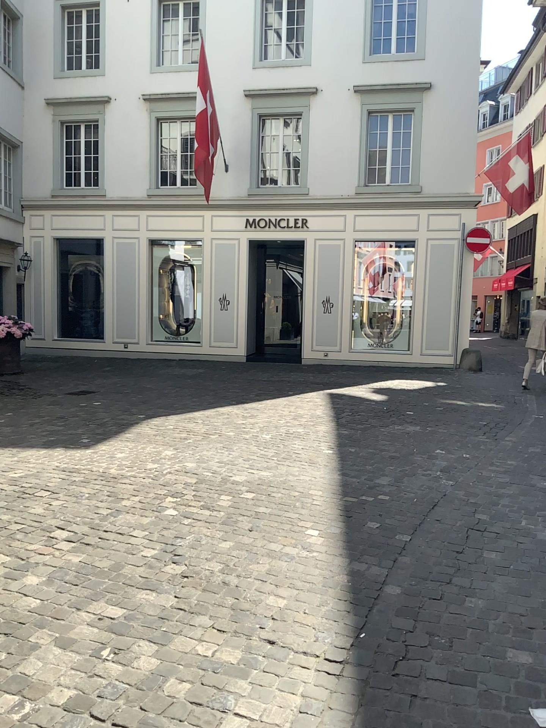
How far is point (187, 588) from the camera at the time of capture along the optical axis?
116 inches

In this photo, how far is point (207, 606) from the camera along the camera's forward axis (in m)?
2.80

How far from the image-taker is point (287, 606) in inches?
111

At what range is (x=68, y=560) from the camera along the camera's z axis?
10.5 feet

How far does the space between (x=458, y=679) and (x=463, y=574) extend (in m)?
0.94

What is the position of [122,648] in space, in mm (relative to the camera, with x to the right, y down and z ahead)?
(-613, 1157, 2451)

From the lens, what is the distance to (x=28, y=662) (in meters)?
2.34

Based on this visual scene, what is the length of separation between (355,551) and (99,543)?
4.74 ft

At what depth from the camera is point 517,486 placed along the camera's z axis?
186 inches

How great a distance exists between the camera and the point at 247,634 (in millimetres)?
2586

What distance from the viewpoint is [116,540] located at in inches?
136

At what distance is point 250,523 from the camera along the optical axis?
379 cm

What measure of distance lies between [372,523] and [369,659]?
1476mm

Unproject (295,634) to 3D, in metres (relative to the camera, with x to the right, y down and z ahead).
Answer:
(0.09, 1.17, 2.60)

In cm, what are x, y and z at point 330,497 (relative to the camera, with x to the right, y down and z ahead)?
(40, 97, 432)
